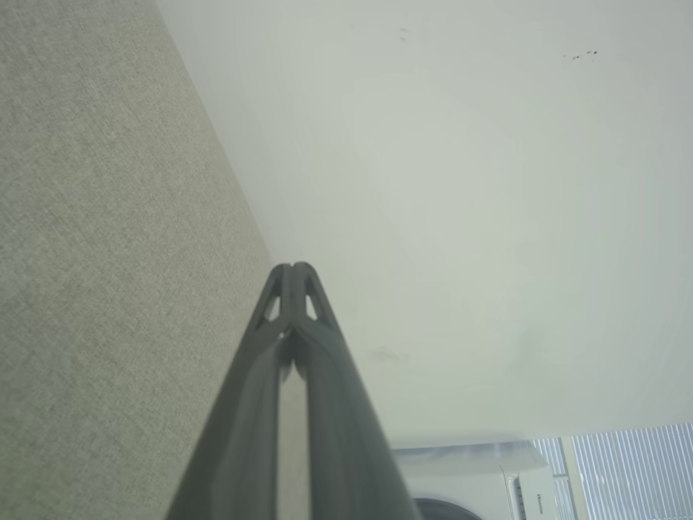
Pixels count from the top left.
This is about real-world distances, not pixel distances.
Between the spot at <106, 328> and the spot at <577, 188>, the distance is 77cm.
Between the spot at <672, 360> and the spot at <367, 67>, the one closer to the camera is the spot at <367, 67>.
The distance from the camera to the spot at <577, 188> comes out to 69cm.
